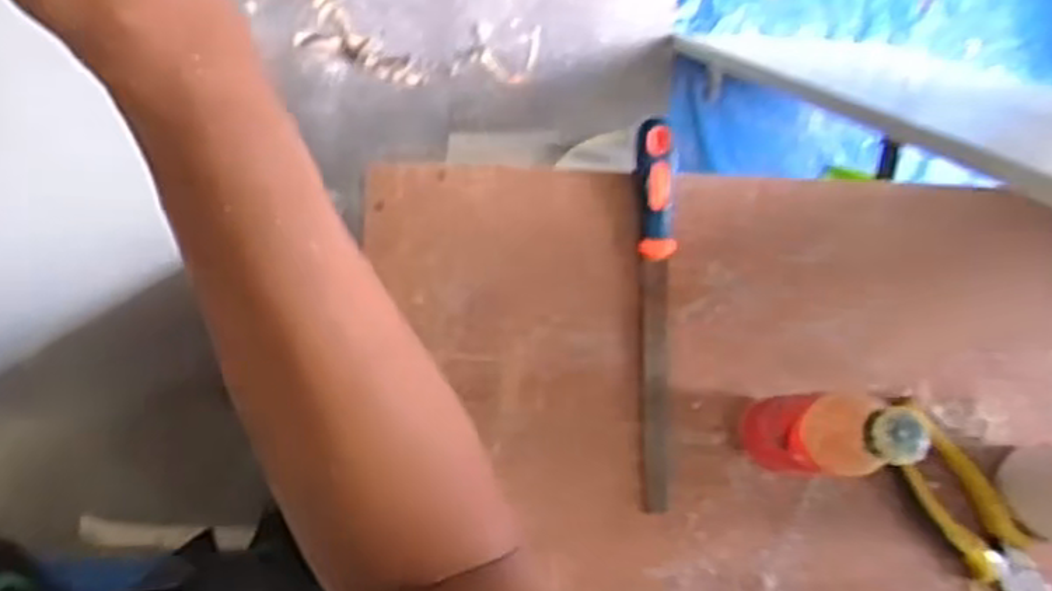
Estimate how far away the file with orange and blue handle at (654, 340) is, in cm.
69.9
